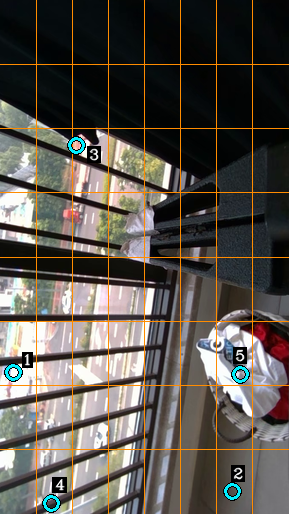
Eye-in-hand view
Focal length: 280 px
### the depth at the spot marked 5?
Approximately 77.0 cm.

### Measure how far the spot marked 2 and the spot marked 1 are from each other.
Approximately 105.0 cm.

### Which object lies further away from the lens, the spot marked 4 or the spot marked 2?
The spot marked 2.

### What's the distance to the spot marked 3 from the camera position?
Approximately 92.0 cm.

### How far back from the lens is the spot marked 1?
Approximately 83.1 cm.

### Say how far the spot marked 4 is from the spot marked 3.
Approximately 123.3 cm.

